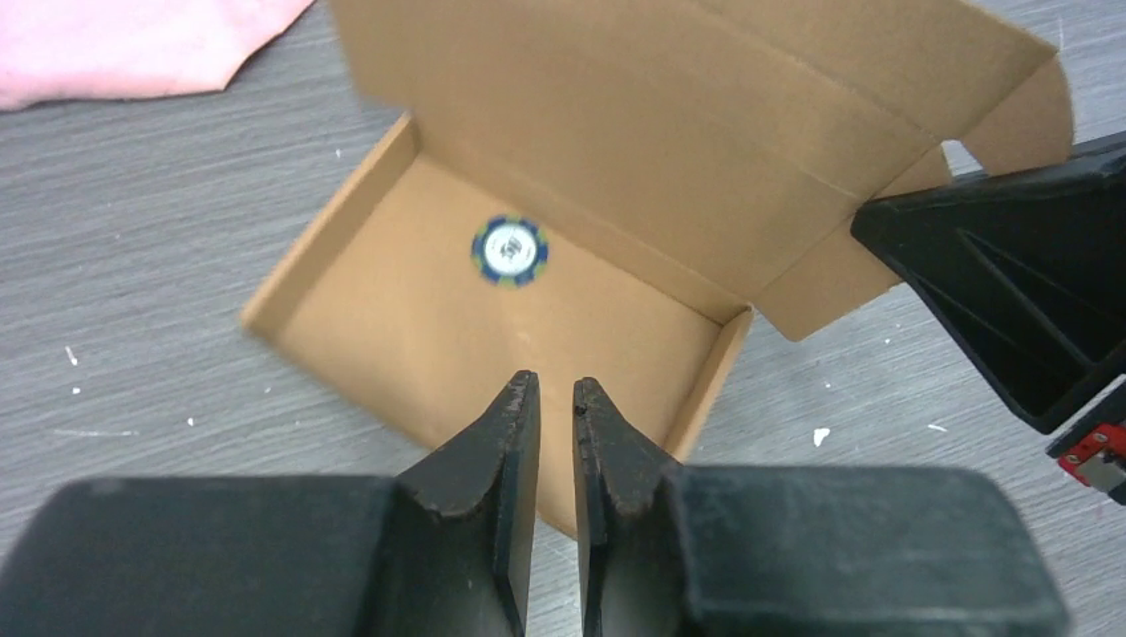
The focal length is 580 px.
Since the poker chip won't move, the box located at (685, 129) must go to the left in the image to meet it.
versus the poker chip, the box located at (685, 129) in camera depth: closer
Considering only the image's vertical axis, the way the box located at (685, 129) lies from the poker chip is up.
